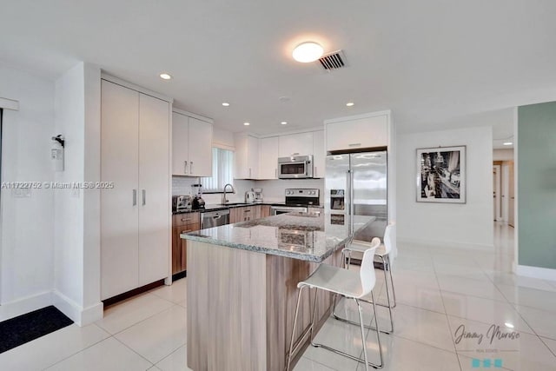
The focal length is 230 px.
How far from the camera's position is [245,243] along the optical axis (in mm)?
1351

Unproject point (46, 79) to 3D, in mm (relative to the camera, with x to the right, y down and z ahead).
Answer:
(-2432, -1114, 2453)

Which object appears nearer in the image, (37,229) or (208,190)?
(37,229)

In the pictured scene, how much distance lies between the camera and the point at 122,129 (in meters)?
2.47

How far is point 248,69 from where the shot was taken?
7.45 feet

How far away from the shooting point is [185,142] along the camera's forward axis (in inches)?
138

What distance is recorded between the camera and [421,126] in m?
4.48

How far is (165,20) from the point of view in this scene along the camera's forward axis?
5.25 feet

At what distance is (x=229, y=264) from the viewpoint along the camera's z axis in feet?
4.70

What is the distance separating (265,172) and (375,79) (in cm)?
299

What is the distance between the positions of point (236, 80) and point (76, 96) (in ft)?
5.05

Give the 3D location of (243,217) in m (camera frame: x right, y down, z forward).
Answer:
(-0.63, 0.59, 4.27)

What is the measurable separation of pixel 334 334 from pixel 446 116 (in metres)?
3.82

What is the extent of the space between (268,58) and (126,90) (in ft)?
5.27

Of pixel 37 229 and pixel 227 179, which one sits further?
pixel 227 179

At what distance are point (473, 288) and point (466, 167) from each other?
2747 millimetres

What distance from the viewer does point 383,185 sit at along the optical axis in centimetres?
350

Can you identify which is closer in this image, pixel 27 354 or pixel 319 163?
pixel 27 354

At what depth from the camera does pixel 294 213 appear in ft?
9.33

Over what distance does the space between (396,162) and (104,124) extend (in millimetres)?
5277

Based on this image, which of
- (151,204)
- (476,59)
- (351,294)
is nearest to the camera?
(351,294)

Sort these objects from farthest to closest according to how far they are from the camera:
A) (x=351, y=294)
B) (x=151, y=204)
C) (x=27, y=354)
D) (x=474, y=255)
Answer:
(x=474, y=255) > (x=151, y=204) > (x=27, y=354) > (x=351, y=294)

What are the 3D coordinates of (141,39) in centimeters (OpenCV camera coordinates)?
(-106, -113, 181)
